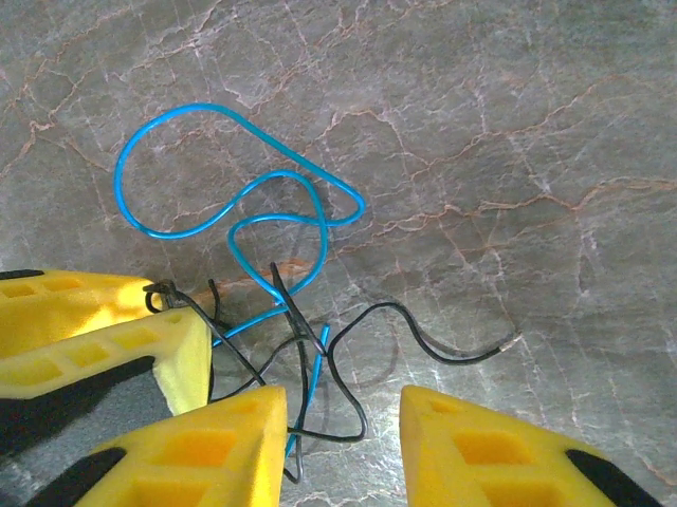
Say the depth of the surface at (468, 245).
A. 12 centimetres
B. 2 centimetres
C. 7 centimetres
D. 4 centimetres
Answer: A.
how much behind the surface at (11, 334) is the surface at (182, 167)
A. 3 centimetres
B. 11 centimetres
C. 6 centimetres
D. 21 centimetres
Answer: A.
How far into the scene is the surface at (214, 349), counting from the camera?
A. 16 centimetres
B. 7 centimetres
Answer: A.
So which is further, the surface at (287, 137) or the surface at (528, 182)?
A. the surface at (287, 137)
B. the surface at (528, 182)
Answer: A.
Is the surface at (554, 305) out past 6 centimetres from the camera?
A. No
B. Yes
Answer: B.
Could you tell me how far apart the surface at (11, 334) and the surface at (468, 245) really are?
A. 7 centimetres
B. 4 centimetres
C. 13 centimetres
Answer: C.
